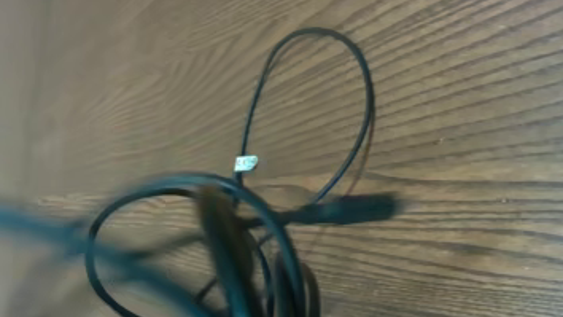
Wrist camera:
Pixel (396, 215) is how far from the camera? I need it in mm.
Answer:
271 mm
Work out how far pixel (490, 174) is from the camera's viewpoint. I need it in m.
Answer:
0.233 m
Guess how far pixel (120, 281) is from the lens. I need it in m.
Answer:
0.534 m
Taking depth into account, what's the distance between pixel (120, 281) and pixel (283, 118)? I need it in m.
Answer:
0.285 m
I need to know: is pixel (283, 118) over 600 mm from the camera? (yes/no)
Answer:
no
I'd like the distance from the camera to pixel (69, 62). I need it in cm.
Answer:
79.7 cm
